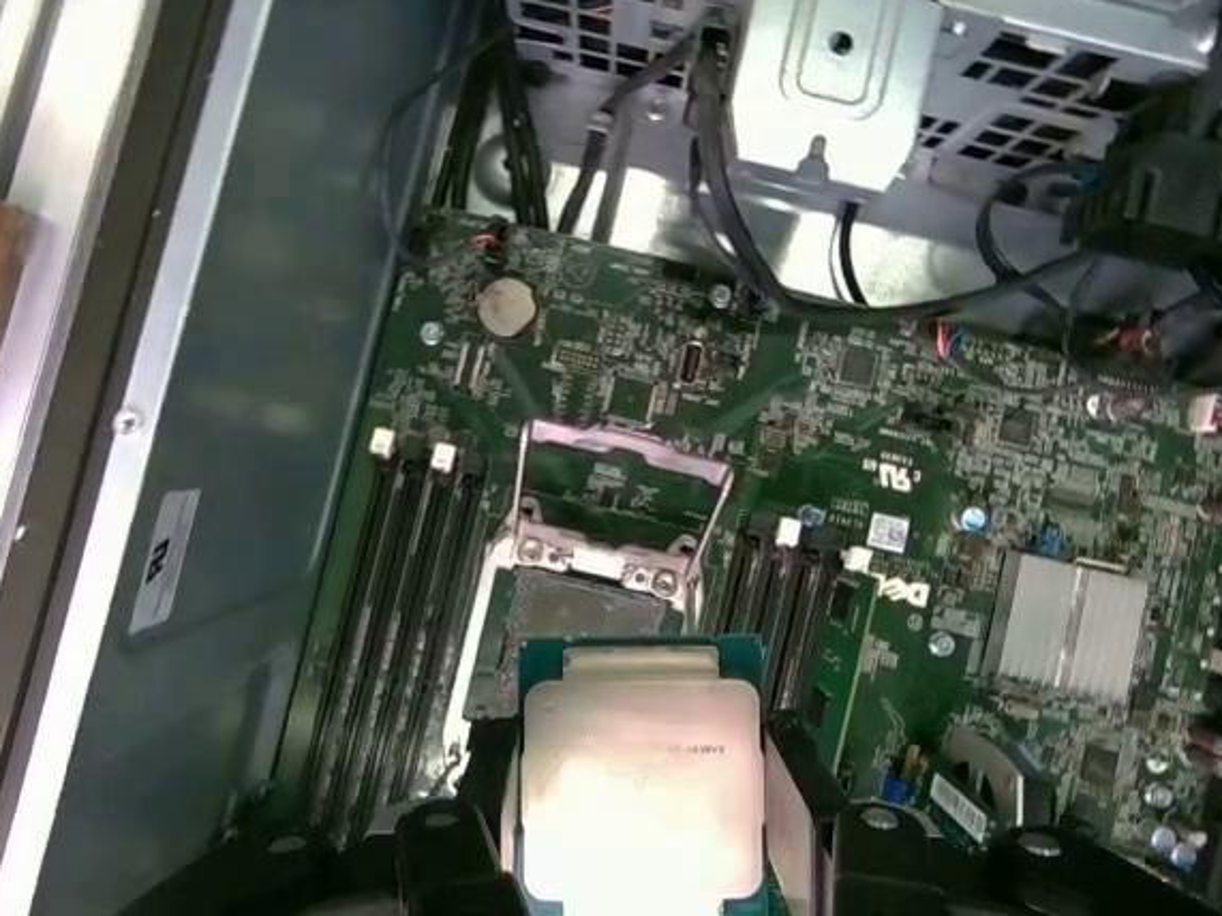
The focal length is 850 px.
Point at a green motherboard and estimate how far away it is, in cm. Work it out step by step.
Pixel: (919, 508)
Endpoints: (338, 510), (1200, 707)
Size in pixels = √((1200 − 338)² + (707 − 510)²) = 884 px
True size ≈ 30.1 cm
Distance from the camera = focal length × true size / size in pixels = 850 × 30.1 / 884 = 28.9 cm
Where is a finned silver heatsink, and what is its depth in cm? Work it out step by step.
Pixel: (1071, 617)
Endpoints: (996, 611), (1136, 641)
Size in pixels = √((1136 − 996)² + (641 − 611)²) = 143 px
True size ≈ 4.5 cm
Distance from the camera = focal length × true size / size in pixels = 850 × 4.5 / 143 = 26.7 cm
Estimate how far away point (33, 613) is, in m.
0.141
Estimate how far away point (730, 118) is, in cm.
21.6
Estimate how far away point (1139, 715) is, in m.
0.285
